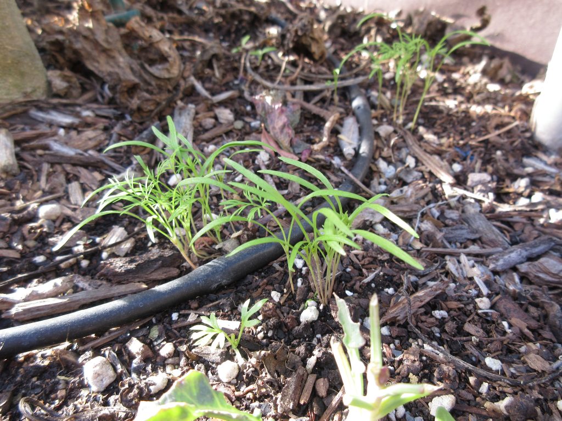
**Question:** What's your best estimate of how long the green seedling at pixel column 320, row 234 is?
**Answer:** About 0.045 meters

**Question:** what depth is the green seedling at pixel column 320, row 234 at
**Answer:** About 0.105 meters

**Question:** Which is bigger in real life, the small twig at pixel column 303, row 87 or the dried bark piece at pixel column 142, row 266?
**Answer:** The small twig

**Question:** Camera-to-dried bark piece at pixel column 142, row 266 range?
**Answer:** About 0.124 meters

